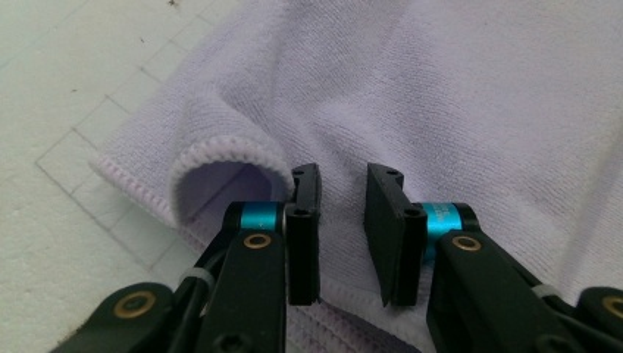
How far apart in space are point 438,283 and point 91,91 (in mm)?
160

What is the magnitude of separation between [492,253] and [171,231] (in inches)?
4.04

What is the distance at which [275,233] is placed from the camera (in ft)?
0.239

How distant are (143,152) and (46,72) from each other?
97mm

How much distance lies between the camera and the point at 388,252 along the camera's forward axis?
8.1cm

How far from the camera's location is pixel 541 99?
0.412 feet

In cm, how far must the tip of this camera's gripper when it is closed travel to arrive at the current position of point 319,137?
2.2

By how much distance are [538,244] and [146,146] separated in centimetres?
12.2

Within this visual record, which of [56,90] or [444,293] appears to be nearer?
[444,293]

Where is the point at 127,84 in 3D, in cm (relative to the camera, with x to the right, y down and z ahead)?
(-8.4, -4.2, 14.4)

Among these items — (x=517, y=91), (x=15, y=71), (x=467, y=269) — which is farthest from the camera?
(x=15, y=71)

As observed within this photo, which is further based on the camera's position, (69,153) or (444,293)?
(69,153)

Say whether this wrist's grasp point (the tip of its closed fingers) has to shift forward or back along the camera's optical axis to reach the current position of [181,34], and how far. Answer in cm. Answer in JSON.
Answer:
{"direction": "forward", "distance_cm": 4.1}

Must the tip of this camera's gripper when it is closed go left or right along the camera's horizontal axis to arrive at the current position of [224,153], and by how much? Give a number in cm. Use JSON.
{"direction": "left", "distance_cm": 3.1}

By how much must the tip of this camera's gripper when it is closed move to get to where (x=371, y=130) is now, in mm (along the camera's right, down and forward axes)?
(12, -25, 4)

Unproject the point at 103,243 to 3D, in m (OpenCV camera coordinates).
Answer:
(-0.077, 0.025, 0.117)

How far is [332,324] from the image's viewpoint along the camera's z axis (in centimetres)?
8.9

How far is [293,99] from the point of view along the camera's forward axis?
4.79 inches

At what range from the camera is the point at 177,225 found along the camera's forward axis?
0.093 meters

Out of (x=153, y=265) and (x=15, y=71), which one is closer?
(x=153, y=265)

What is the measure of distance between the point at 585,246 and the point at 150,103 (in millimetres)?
148

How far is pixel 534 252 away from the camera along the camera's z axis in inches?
3.58

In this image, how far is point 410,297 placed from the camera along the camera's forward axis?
78 mm

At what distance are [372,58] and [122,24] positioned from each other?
12.5 cm

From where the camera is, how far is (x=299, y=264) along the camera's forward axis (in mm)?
76

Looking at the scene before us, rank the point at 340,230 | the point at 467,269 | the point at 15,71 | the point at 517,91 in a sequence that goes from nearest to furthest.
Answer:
the point at 467,269, the point at 340,230, the point at 517,91, the point at 15,71

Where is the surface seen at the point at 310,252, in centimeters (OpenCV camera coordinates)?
(0.0, 1.8, 7.5)
